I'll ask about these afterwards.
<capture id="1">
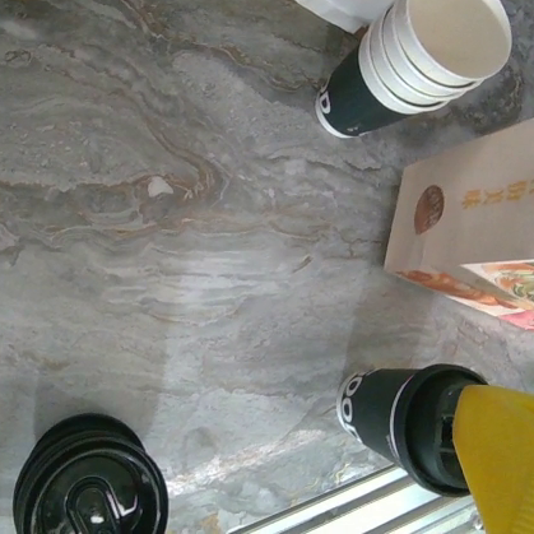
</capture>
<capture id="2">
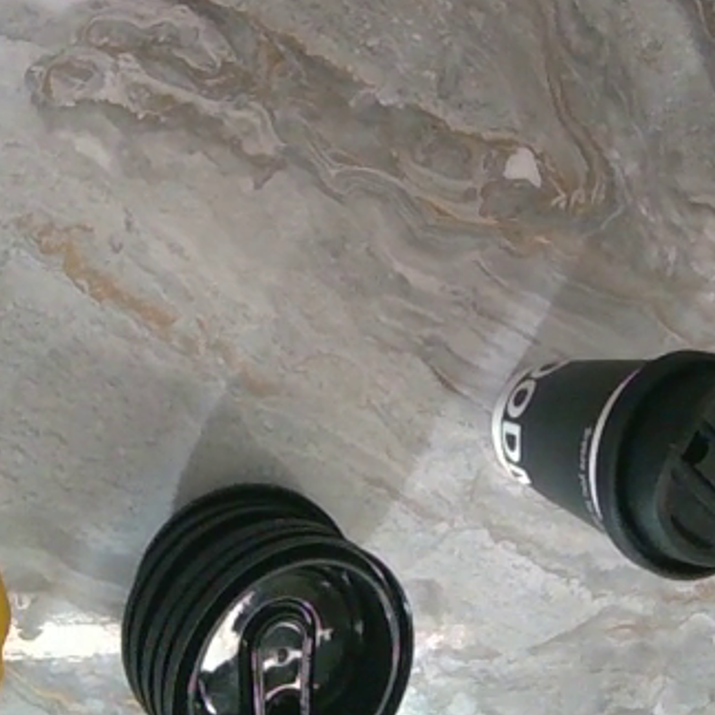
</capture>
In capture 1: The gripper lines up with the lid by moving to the left.
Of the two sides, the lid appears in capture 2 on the right.
